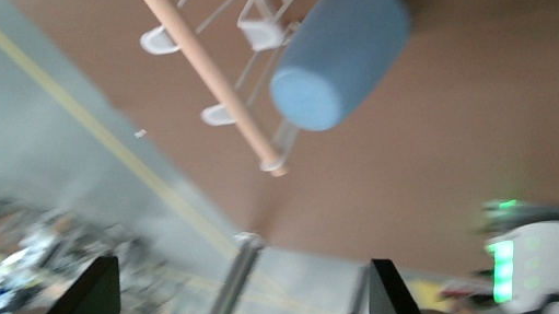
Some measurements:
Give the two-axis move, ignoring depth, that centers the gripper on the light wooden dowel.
Left: 1.0 centimetres, up: 4.1 centimetres

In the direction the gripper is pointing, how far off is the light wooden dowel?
13.3 centimetres

